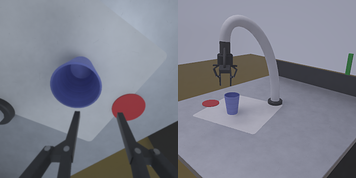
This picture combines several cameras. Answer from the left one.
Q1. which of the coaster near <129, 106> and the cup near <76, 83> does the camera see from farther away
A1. the coaster

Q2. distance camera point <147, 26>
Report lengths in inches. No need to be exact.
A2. approximately 8 inches

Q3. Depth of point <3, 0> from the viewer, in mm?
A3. approximately 201 millimeters

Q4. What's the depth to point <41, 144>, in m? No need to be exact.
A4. approximately 0.40 meters

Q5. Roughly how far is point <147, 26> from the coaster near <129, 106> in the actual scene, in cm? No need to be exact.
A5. approximately 20 centimeters

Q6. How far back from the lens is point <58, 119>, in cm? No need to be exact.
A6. approximately 34 centimeters

